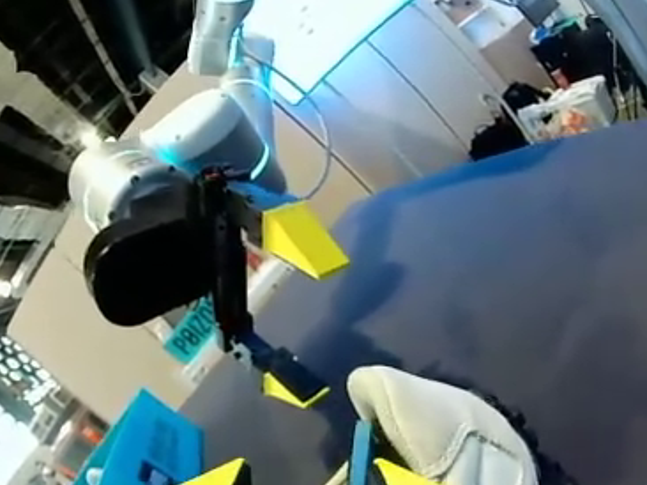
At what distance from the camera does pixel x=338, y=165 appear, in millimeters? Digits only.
2250
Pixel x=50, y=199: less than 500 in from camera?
yep
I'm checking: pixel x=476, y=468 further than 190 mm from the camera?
nope
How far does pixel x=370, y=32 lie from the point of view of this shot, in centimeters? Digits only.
171.9
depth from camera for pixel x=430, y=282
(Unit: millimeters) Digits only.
394
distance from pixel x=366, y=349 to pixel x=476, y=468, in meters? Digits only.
0.297
